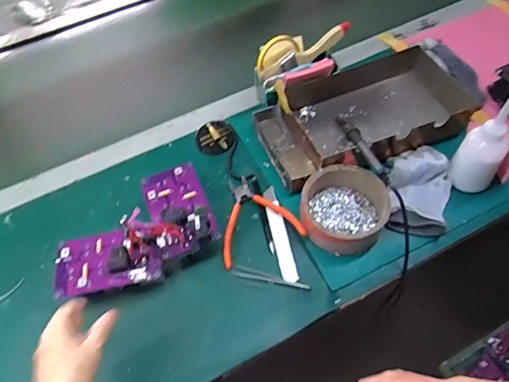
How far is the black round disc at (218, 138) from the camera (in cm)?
72.5
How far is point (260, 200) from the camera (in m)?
0.621
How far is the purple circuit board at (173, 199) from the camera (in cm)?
59.1
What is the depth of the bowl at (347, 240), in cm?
61.0
